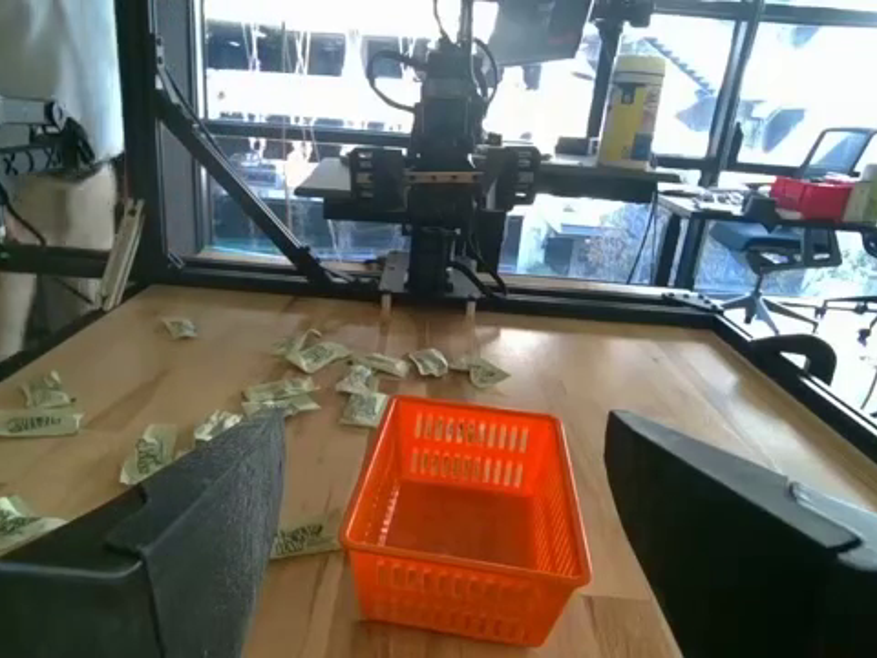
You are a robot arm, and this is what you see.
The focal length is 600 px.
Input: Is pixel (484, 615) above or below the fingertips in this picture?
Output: below
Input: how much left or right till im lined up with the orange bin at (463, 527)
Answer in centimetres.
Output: 3.0 right
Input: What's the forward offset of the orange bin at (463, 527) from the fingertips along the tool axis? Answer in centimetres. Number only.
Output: 20.8
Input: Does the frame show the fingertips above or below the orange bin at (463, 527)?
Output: above
